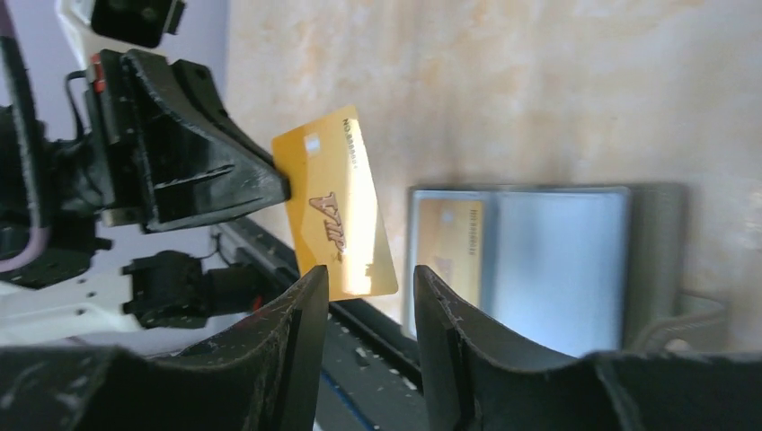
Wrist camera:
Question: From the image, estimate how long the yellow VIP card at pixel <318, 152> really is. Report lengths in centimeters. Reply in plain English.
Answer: About 8.1 cm.

